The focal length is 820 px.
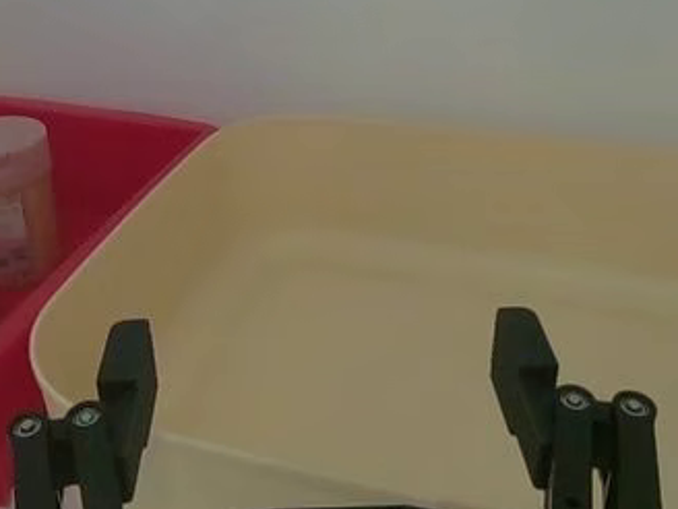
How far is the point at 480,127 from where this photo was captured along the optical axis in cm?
44.9

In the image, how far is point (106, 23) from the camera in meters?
0.47

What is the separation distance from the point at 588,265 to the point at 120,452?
0.35 m

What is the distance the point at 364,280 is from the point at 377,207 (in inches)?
1.69

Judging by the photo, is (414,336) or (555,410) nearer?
(555,410)

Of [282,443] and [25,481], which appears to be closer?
[25,481]

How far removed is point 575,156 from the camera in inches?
16.86

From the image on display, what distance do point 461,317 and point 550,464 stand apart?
279 mm

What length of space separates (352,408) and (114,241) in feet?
0.42

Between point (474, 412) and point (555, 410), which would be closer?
point (555, 410)

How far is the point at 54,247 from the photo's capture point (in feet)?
1.41

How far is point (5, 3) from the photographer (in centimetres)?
47.4

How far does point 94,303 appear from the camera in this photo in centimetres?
31.4

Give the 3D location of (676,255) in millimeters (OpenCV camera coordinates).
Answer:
(176, -1, 437)

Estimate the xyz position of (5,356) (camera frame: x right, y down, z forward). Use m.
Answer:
(-0.116, 0.035, 0.280)

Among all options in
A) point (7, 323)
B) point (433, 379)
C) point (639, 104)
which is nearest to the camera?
point (7, 323)

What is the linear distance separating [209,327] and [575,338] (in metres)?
0.18

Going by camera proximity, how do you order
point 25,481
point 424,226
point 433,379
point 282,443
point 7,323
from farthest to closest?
point 424,226, point 433,379, point 282,443, point 7,323, point 25,481

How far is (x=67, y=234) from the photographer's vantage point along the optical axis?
18.07 inches

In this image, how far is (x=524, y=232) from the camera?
0.45 meters

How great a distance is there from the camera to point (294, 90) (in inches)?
18.29

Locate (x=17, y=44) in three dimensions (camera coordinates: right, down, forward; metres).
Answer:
(-0.202, -0.131, 0.488)

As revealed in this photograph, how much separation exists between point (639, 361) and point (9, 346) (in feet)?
0.93
